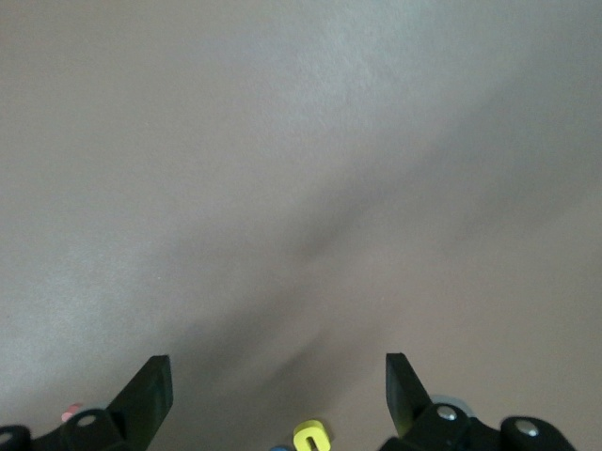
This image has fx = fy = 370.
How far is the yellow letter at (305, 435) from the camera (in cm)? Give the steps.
Real span: about 2.4 cm
Endpoints: (293, 435), (327, 435)
Span in the image = 327 - 293 = 34 px
Depth = focal length * real span / span in the image = 370 * 2.4 / 34 = 26.1 cm
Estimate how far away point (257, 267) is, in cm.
24.8
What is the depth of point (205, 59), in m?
0.228
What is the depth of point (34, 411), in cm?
26.0
